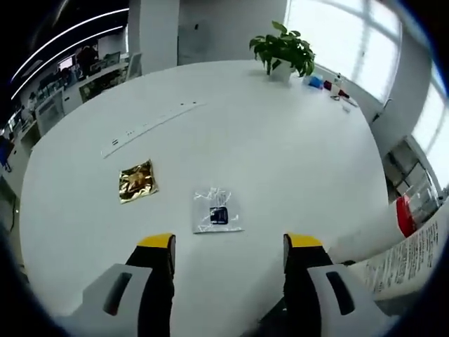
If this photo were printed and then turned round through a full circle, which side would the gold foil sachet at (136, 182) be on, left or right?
Left
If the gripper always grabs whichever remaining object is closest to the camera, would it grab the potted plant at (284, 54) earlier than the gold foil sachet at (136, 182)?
No
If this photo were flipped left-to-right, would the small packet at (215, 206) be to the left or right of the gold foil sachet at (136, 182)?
Left
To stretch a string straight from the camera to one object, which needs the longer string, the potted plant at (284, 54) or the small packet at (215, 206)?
The potted plant
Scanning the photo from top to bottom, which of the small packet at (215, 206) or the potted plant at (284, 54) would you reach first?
The potted plant
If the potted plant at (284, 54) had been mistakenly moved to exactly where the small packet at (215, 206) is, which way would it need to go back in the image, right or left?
Right
